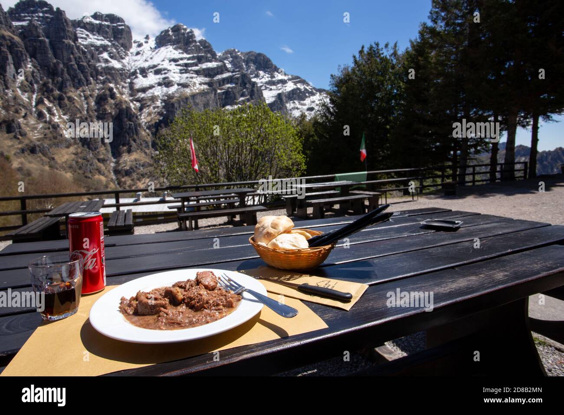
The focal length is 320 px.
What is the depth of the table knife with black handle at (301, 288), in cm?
111.4
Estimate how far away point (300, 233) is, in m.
1.51
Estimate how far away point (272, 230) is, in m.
1.46
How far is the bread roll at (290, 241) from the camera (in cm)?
135.5
